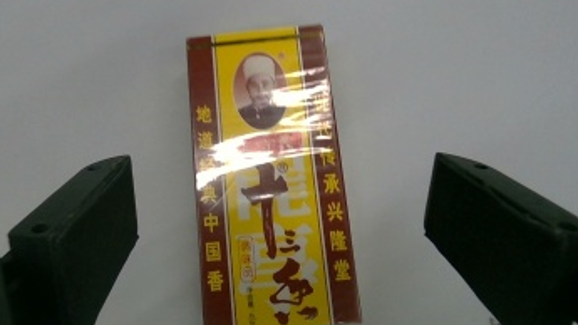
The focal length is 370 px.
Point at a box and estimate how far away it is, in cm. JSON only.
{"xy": [278, 273], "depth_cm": 13.6}
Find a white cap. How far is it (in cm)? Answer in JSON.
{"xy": [258, 64], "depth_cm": 15.2}
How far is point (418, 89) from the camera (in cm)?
17.1
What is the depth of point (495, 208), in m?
0.074
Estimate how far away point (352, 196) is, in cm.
16.4
